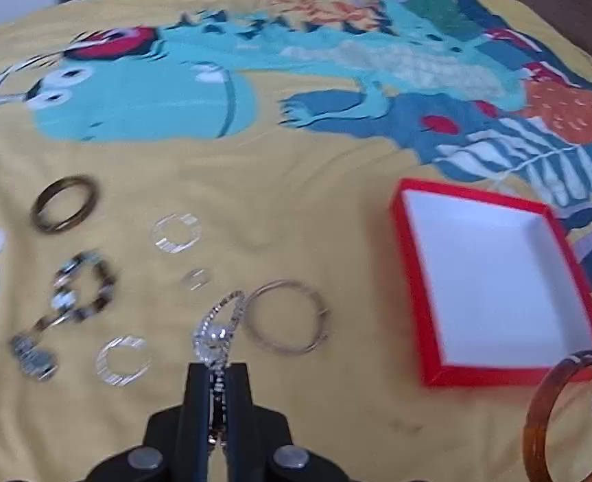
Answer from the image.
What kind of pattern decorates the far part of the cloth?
colorful cartoon creatures and plants
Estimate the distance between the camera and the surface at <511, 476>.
25.9 cm
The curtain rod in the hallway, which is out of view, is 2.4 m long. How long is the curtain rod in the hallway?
2.4 m
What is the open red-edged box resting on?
a yellow printed cloth
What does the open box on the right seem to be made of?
cardboard
